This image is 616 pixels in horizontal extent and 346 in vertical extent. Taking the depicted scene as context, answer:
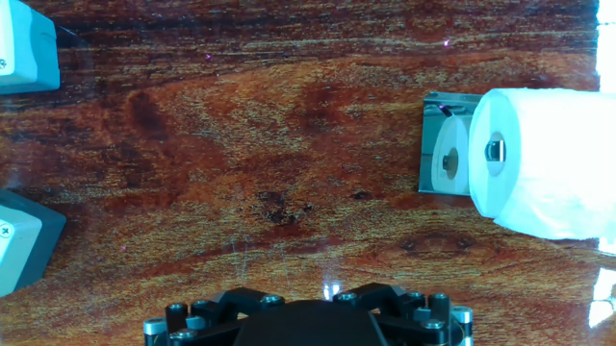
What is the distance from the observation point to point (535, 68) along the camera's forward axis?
1.463ft

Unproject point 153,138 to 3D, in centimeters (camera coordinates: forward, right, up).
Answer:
(44.1, -16.0, 4.1)

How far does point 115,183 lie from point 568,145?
16.07 inches

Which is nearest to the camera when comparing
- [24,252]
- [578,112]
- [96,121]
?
[578,112]

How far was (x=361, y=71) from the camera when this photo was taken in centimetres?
44.3

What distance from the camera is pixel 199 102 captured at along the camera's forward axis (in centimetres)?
44.1

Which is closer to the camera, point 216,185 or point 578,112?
point 578,112

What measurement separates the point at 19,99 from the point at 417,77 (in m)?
0.40

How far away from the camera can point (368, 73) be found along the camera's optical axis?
1.455ft

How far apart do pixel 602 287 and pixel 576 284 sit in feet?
0.09

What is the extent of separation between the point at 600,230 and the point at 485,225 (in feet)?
0.36

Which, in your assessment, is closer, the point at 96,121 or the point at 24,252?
the point at 24,252

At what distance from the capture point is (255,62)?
442 millimetres

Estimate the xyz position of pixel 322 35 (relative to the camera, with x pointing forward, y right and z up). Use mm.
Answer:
(443, 11, 147)

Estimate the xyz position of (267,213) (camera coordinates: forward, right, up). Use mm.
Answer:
(445, -46, -36)

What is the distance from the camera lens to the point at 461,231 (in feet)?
1.47

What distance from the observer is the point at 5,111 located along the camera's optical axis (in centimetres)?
43.7

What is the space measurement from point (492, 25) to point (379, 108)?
14.2 centimetres

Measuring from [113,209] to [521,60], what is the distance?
441 mm

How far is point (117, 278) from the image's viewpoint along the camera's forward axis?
44.3 cm

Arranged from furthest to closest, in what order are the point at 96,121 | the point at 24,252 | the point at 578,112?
the point at 96,121 > the point at 24,252 > the point at 578,112

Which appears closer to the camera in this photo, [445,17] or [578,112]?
[578,112]

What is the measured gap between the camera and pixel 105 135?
1.442ft
